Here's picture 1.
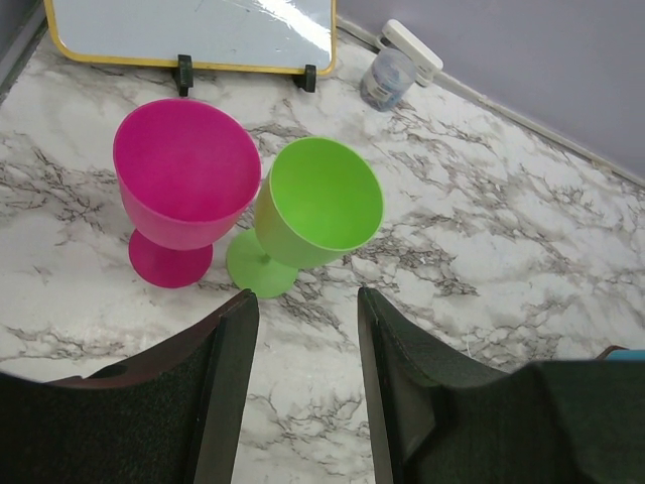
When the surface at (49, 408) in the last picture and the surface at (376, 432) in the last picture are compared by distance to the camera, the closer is the surface at (49, 408) in the last picture.
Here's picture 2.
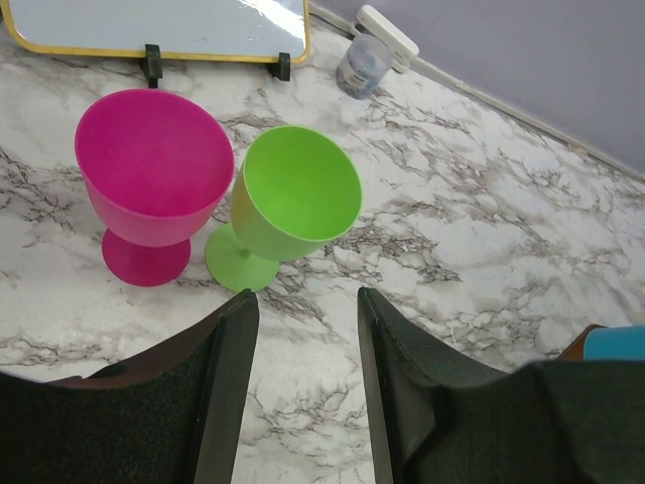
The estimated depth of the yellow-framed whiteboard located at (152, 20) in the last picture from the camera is thirty-nine centimetres.
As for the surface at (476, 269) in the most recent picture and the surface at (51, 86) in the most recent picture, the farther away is the surface at (476, 269) in the most recent picture.
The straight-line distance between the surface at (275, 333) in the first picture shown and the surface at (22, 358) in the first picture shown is twenty centimetres.
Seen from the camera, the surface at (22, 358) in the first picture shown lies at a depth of thirty centimetres.
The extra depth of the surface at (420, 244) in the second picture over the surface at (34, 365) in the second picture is twenty centimetres.
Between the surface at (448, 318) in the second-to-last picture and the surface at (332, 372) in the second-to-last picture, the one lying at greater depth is the surface at (448, 318) in the second-to-last picture.
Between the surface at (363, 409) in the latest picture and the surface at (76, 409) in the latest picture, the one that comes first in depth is the surface at (76, 409) in the latest picture.
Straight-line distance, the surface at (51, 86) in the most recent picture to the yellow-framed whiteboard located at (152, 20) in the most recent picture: eleven centimetres.
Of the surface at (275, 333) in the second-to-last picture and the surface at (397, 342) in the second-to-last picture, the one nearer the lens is the surface at (397, 342) in the second-to-last picture.
